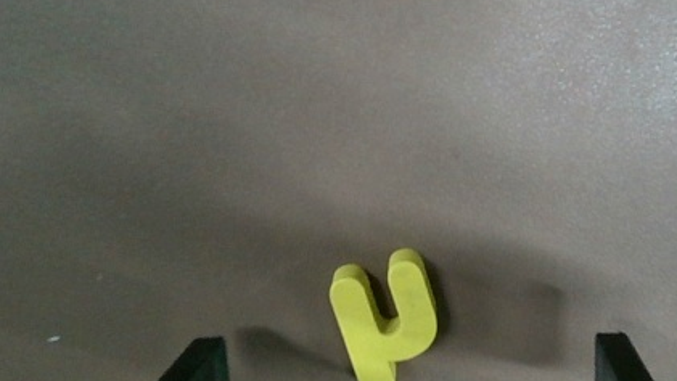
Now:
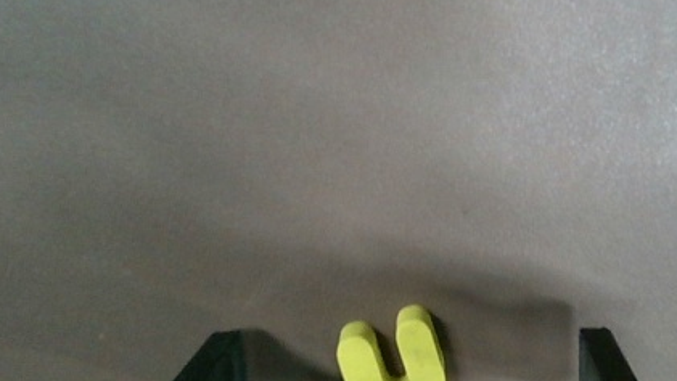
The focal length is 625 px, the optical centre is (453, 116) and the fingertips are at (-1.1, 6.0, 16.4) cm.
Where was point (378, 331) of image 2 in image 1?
[371, 274]
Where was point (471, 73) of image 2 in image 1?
[462, 17]
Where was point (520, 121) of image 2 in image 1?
[510, 65]
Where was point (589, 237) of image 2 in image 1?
[579, 182]
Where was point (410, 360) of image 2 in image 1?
[402, 302]
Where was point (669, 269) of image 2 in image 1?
[659, 215]
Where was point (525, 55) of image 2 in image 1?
out of view
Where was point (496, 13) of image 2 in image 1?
out of view
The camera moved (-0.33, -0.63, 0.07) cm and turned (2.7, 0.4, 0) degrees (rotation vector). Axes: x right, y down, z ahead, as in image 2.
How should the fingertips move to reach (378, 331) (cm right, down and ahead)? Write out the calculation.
Match in image 1: (371, 274)
Lens distortion: small
Corrected for the turn = (371, 274) rotated by (-2.7, -0.4, 0) degrees = (365, 306)
Disparity in y = 306 - 331 = -25 px
Pixels from centre = 306 - 116 = 190 px
Depth = (focal length * move down - pixels from centre * move ahead) / disparity = (625 * (-0.63) - 190 * 0.07) / (-25) = (-393.75 - 13.3) / (-25) = -407.05 / (-25) = 16.3 cm
Right of the camera = (x - centre x) * depth / focal length = (378 - 453) * 16.3 / 625 = -2.0 cm
Down from the camera = (y - centre y) * depth / focal length = (331 - 116) * 16.3 / 625 = 5.6 cm
From the fingertips = (right, down, depth) - fingertips = (-2.0, 5.6, 16.3) - (-1.1, 6.0, 16.4) = (-0.9, -0.4, -0.1) cm
Would closing now pinch that exact spot? yes
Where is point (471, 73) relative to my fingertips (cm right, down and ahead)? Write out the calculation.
Match in image 1: (462, 17)
Lens distortion: small
Corrected for the turn = (462, 17) rotated by (-2.7, -0.4, 0) degrees = (458, 47)
Disparity in y = 47 - 73 = -26 px
Pixels from centre = 47 - 116 = -69 px
Depth = (focal length * move down - pixels from centre * move ahead) / disparity = (625 * (-0.63) - (-69) * 0.07) / (-26) = (-393.75 - (-4.83)) / (-26) = -388.92 / (-26) = 15.0 cm
Right of the camera = (x - centre x) * depth / focal length = (471 - 453) * 15.0 / 625 = 0.4 cm
Down from the camera = (y - centre y) * depth / focal length = (73 - 116) * 15.0 / 625 = -1.0 cm
From the fingertips = (right, down, depth) - fingertips = (0.4, -1.0, 15.0) - (-1.1, 6.0, 16.4) = (1.5, -7.0, -1.4) cm
Would closing now pinch that exact spot? no
